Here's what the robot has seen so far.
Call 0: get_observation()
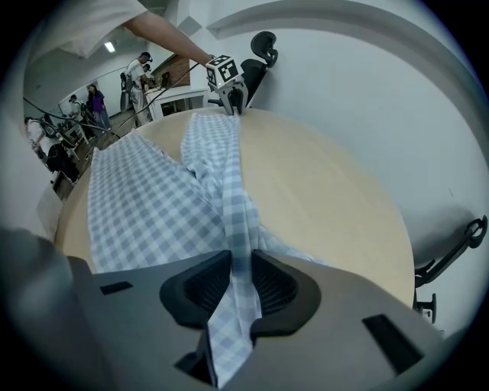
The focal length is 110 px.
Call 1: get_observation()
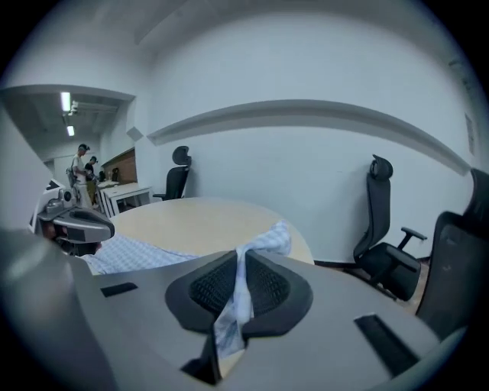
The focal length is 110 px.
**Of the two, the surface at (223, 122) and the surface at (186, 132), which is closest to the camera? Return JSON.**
{"value": "surface at (223, 122)"}

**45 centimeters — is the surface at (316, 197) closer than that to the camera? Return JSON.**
{"value": false}

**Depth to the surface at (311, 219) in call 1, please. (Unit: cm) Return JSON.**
{"value_cm": 93.0}

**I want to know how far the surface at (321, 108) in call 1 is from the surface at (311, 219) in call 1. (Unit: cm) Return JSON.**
{"value_cm": 93.7}

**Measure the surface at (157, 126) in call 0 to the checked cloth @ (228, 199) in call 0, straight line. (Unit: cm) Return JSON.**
{"value_cm": 40.2}

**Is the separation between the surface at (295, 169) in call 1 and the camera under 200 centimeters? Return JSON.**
{"value": true}

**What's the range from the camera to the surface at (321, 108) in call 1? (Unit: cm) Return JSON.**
{"value_cm": 69.0}

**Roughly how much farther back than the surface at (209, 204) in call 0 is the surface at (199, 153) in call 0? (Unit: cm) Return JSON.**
{"value_cm": 7.3}

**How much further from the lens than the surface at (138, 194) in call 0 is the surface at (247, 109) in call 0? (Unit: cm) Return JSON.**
{"value_cm": 32.0}

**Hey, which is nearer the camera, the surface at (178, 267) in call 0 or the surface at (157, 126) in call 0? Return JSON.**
{"value": "surface at (178, 267) in call 0"}

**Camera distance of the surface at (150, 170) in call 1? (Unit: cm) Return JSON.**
{"value_cm": 144.0}

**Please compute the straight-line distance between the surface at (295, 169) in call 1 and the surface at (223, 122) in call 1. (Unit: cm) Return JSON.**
{"value_cm": 79.2}

